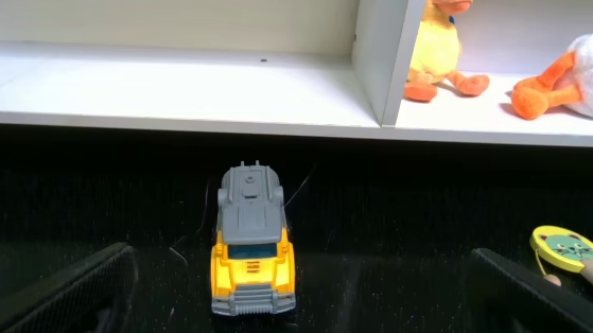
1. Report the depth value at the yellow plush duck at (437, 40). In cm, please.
~34.4 cm
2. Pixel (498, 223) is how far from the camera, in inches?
~14.1 in
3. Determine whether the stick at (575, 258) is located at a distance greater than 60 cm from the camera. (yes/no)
no
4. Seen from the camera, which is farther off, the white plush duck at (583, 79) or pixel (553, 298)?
the white plush duck at (583, 79)
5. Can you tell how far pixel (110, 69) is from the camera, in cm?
~37.6 cm
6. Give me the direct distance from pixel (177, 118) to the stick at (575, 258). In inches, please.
~14.2 in
